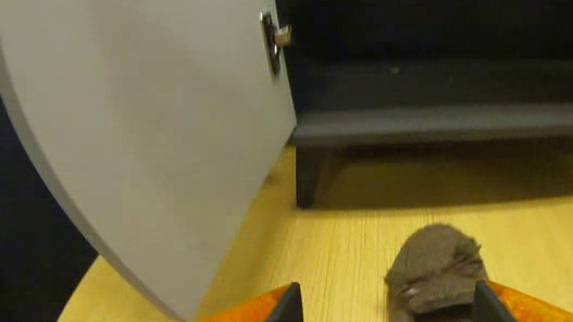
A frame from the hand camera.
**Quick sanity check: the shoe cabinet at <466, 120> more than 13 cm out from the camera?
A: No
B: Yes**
B

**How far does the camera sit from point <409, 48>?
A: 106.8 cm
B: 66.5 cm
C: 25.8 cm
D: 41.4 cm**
D

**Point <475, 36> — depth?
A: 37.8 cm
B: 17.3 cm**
A

